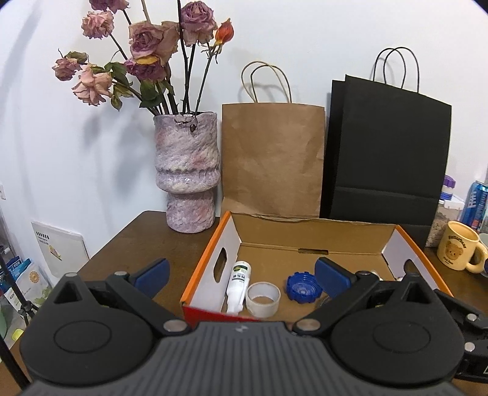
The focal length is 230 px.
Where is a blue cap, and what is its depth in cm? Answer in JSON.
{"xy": [304, 289], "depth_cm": 29.6}
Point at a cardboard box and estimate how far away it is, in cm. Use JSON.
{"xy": [278, 248], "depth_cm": 42.2}
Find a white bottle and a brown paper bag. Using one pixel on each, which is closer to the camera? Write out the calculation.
White bottle: at (238, 285), depth ~ 29.2 cm
Brown paper bag: at (271, 143), depth ~ 42.5 cm
Comparison: 29.2 < 42.5
Closer to the camera: white bottle
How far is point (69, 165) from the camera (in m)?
0.594
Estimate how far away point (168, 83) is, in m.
0.326
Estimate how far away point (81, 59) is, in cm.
31.7
